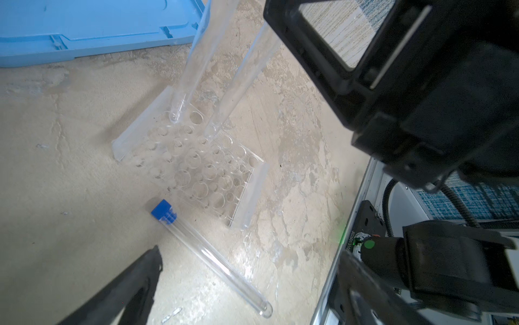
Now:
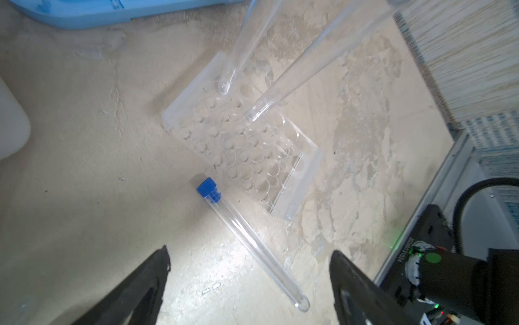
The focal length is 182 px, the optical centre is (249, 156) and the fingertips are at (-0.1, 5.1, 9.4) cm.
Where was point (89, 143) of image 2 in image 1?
[24, 180]
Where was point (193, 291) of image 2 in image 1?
[151, 322]
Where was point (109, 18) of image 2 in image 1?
[50, 57]
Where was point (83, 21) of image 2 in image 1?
[19, 59]
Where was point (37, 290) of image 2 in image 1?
out of view
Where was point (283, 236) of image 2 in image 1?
[241, 248]
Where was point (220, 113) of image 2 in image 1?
[172, 139]
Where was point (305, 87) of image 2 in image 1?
[250, 112]
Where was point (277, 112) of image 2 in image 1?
[225, 134]
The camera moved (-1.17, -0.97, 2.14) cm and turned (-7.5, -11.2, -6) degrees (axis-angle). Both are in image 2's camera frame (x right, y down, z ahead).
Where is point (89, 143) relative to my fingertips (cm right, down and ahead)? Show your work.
Match in image 1: (24, 180)
Lens distortion: small
Corrected for the turn = (24, 180) rotated by (7.5, 11.2, 6) degrees = (97, 136)
Disparity in x = 97 − 89 = 8 px, too small to triangulate
Depth ≈ 14.3 cm
Right of the camera = (x − centre x) × depth / focal length = (89 − 249) × 14.3 / 182 = -12.6 cm
Down from the camera = (y − centre y) × depth / focal length = (143 − 156) × 14.3 / 182 = -1.0 cm
From the fingertips = (right, down, depth) − fingertips = (-12.6, -1.0, 14.3) − (-0.1, 5.1, 9.4) = (-12.5, -6.1, 4.9) cm
Would the fingertips close on that exact spot? no
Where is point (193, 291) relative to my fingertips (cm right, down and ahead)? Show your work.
Match in image 1: (151, 322)
Lens distortion: small
Corrected for the turn = (151, 322) rotated by (7.5, 11.2, 6) degrees = (187, 265)
Disparity in y = 265 − 291 = -26 px
Pixels from centre = 265 − 156 = 109 px
Depth = (focal length × move down − pixels from centre × move ahead) / disparity = (182 × (-0.97) − 109 × 2.14) / (-26) = (-176.54 − 233.26) / (-26) = -409.8 / (-26) = 15.8 cm
Right of the camera ≈ -4.8 cm
Down from the camera ≈ 11.0 cm
From the fingertips = (right, down, depth) − fingertips = (-4.8, 11.0, 15.8) − (-0.1, 5.1, 9.4) = (-4.7, 5.9, 6.4) cm
Would the fingertips close on that exact spot? no
